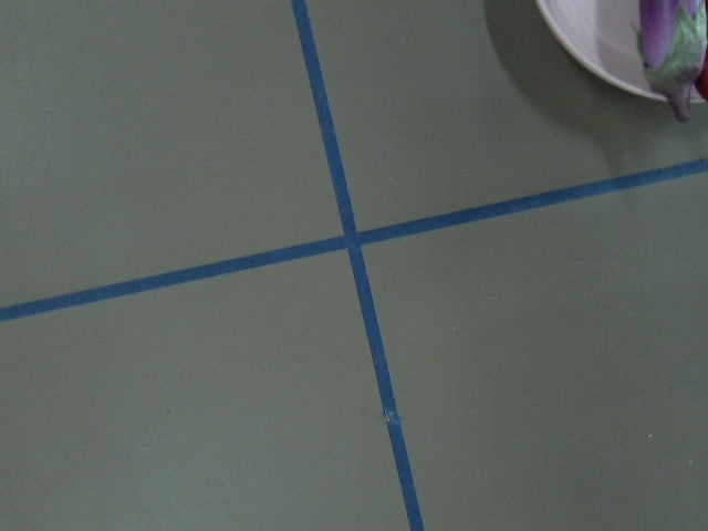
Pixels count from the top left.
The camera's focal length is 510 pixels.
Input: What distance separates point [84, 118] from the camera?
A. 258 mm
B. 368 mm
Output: B. 368 mm
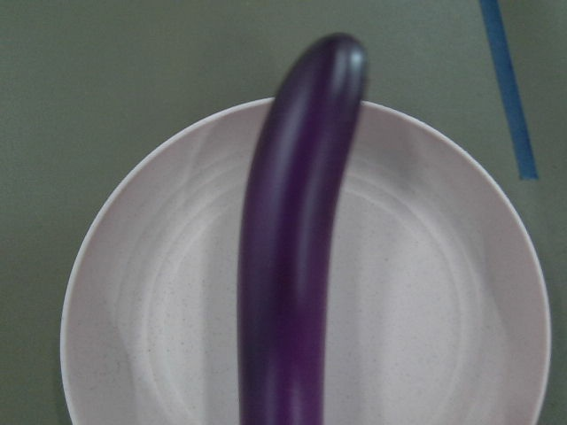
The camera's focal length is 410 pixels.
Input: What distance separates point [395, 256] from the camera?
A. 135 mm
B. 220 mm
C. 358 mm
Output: B. 220 mm
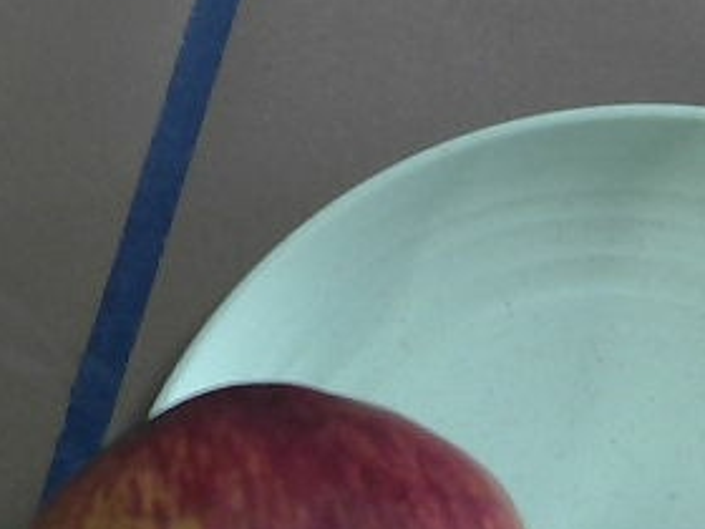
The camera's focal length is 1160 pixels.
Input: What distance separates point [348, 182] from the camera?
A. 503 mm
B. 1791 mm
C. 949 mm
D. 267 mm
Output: D. 267 mm
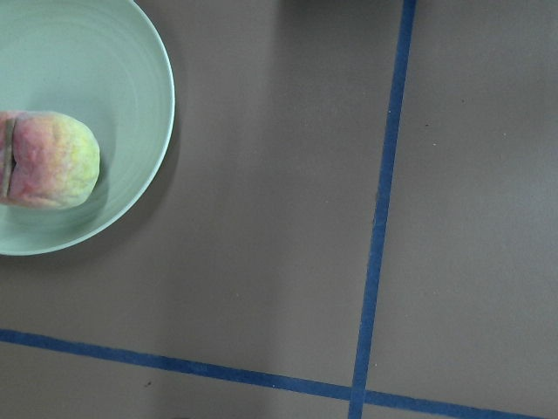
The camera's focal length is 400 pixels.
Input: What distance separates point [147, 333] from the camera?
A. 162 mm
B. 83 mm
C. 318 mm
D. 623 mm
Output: C. 318 mm
